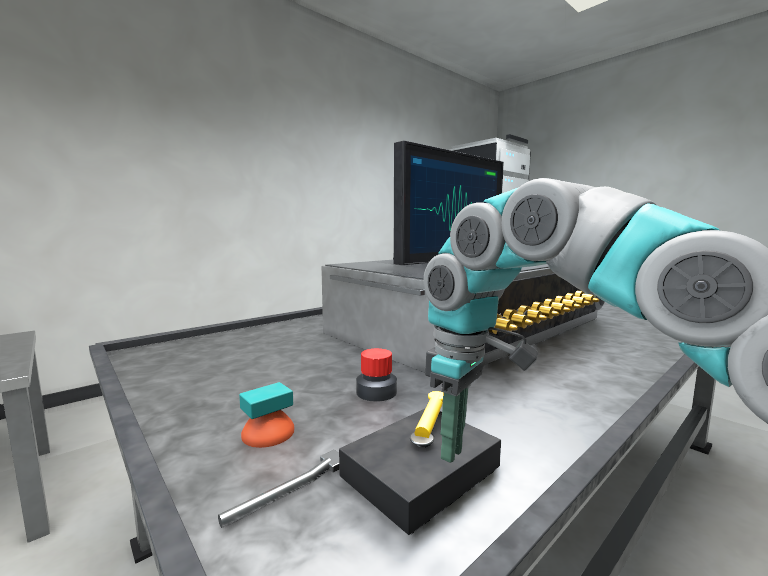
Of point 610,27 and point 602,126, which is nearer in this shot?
point 610,27

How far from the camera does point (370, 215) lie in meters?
3.864

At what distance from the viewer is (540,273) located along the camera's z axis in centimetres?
126.7

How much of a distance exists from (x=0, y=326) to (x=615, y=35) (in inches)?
211.65

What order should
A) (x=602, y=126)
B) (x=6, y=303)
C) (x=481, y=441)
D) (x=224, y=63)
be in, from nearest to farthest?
1. (x=481, y=441)
2. (x=6, y=303)
3. (x=224, y=63)
4. (x=602, y=126)

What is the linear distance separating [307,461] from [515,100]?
213.44 inches

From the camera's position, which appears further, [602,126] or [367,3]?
[602,126]

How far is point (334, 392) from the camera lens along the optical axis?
3.012ft

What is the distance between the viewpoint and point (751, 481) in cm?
166.2

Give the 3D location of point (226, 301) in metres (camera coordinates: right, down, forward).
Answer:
(-1.265, 0.108, 2.997)

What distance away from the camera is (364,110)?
3.657 metres

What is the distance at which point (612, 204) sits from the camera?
0.303m

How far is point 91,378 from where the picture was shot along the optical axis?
8.117 ft

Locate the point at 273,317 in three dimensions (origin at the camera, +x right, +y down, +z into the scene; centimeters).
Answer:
(-47.1, 12.6, 159.1)

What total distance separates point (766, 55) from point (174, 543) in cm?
504.6

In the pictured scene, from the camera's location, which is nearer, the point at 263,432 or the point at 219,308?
the point at 263,432

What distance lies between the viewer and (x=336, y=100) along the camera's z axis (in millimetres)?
3439

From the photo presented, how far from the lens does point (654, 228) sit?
0.906ft

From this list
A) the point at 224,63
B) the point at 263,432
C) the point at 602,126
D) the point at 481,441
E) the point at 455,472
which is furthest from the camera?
the point at 602,126

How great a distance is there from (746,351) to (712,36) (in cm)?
488.3

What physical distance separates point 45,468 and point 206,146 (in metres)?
2.166

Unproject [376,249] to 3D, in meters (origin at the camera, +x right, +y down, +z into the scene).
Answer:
(-0.080, -0.410, 3.972)

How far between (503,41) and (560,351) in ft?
12.113
